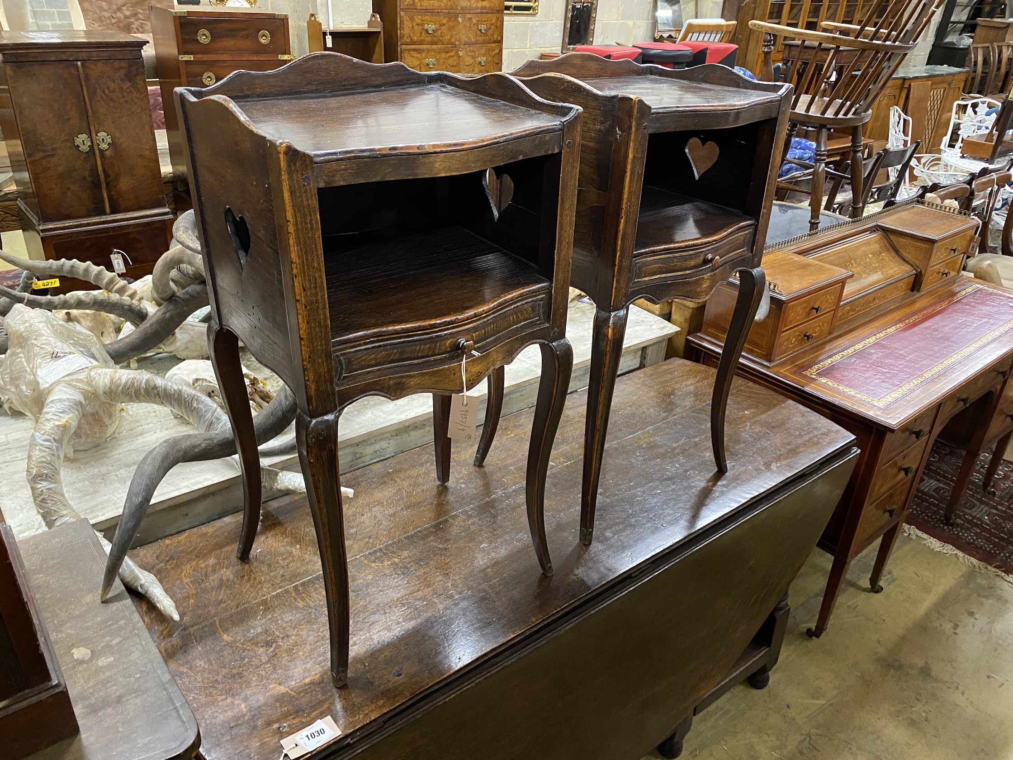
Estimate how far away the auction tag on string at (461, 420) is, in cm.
137.4
